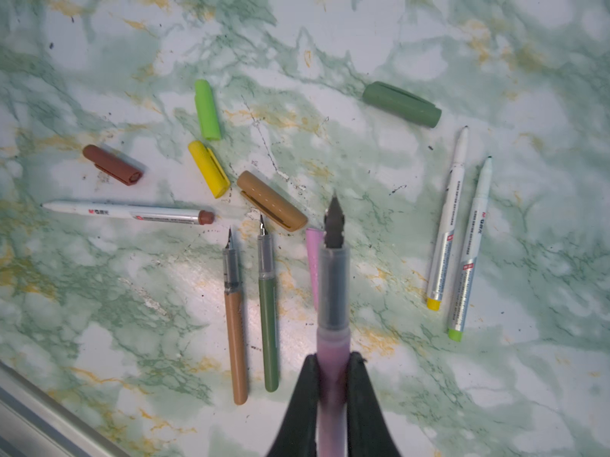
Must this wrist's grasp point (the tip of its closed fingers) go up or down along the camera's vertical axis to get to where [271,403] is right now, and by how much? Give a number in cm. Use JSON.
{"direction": "down", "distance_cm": 7.9}

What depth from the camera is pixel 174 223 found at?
20.8cm

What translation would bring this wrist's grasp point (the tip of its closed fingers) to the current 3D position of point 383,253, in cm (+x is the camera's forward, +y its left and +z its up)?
(9.6, -5.3, 3.1)

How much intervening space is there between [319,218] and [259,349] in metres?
0.106

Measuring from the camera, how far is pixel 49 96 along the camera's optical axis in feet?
0.710

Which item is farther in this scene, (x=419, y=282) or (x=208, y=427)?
(x=208, y=427)

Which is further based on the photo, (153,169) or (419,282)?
(153,169)

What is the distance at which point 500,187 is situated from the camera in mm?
181

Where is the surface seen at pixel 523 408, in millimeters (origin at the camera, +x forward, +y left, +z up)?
(182, -167, -129)

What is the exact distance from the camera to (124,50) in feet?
0.687

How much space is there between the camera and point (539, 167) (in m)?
0.177

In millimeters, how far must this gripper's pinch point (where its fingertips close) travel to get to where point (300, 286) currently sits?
104

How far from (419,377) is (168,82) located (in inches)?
11.36

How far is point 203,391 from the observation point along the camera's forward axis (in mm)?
209

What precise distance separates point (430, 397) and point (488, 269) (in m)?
0.102

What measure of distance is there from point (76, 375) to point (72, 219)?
4.46 inches

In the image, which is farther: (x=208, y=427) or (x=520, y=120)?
(x=208, y=427)

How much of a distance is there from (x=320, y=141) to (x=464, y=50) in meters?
0.127

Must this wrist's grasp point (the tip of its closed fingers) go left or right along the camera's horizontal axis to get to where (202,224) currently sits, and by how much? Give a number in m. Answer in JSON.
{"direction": "left", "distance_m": 0.083}

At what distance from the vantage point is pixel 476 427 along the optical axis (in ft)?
0.610

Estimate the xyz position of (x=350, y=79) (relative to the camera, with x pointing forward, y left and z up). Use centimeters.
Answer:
(19.1, -3.6, 10.7)

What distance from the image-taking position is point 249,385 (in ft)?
0.670

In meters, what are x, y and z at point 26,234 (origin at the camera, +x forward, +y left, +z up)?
(0.221, 0.215, -0.004)

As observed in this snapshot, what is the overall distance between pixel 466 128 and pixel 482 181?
0.126 feet

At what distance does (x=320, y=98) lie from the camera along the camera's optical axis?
0.193 metres
